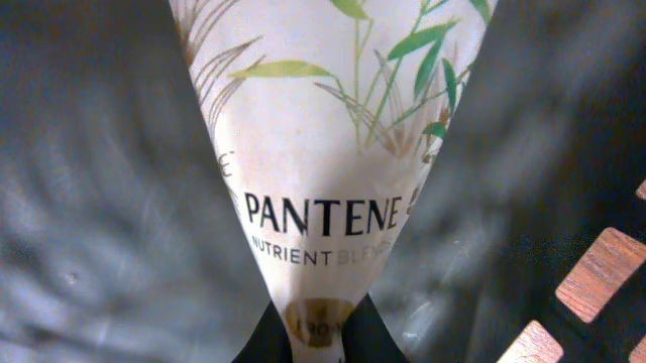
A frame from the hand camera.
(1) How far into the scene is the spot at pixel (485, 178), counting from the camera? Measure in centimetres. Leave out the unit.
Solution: 12.3
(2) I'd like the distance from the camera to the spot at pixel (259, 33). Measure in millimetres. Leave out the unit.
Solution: 61
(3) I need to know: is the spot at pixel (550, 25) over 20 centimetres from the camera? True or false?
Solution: False
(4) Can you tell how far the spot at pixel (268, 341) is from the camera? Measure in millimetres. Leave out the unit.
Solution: 64
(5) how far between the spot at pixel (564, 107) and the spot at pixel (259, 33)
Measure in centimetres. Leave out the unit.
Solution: 10.7
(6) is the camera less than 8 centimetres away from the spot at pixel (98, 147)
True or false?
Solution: False
